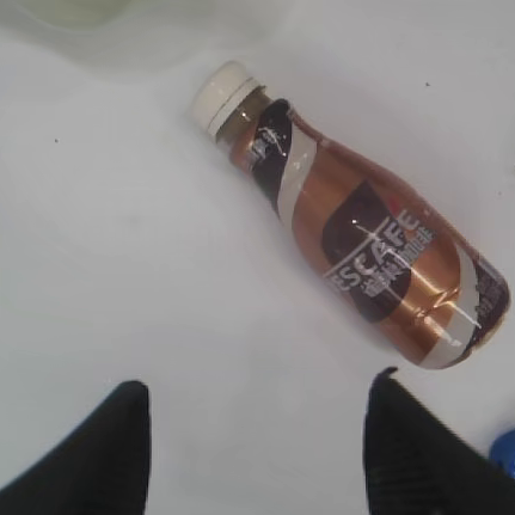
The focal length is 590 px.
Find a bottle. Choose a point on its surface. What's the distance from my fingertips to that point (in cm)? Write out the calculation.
Where the fingertips would meet: at (257, 422), depth ≈ 12.0 cm
Bottle: at (369, 235), depth ≈ 24.3 cm
Ahead = object depth - fingertip depth = 24.3 - 12.0 = 12.3 cm
Right of the fingertips ≈ 4.9 cm
Down from the fingertips ≈ -4.5 cm
Straight-line distance = √(ahead² + right² + down²) = √(12.3² + 4.9² + (-4.5)²) = 14.0 cm
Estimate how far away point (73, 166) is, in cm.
28.5
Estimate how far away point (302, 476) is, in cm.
29.7
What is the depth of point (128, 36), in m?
0.29
